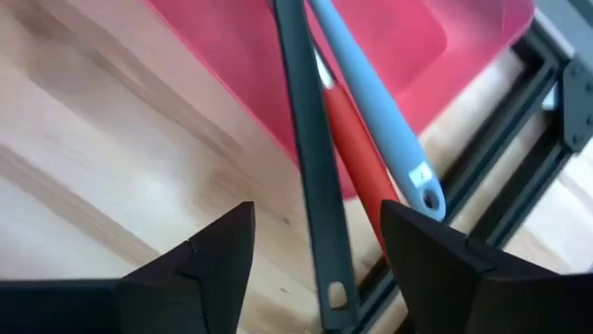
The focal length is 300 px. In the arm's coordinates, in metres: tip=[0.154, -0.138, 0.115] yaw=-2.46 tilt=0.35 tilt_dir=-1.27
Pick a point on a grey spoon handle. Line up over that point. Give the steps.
Grey spoon handle: at (321, 176)
Spot straight below the gripper: (302, 197)
Gap right in the image: about 0.010 m
Gap up in the image: about 0.010 m
Image right, in the arm's axes = (cos(yaw), sin(yaw)) = (cos(-2.46), sin(-2.46)) = (-0.777, -0.630)
Image up, in the arm's axes = (-sin(yaw), cos(yaw)) = (0.630, -0.777)
Move = gap right * image right + gap up * image up = 0.010 * (-0.777, -0.630) + 0.010 * (0.630, -0.777) = (-0.001, -0.014) m
Target = tip + move = (0.154, -0.138) + (-0.001, -0.014) = (0.153, -0.152) m
Length of the move = sqrt((-0.001)^2 + (-0.014)^2) = 0.014 m
Lined up already (within 0.02 m)? 0.014 < 0.02, so yes
